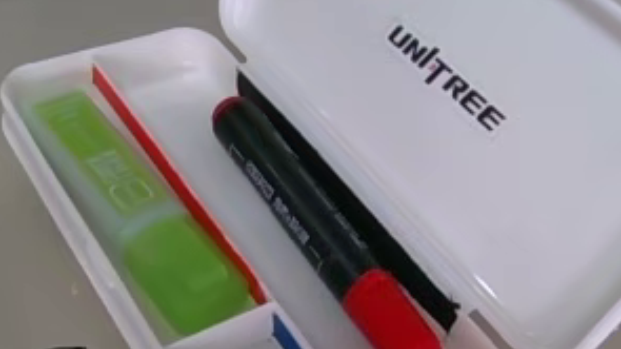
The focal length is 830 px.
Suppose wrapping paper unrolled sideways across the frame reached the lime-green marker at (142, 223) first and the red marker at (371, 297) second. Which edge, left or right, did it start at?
left
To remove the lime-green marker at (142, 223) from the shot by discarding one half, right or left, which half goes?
left
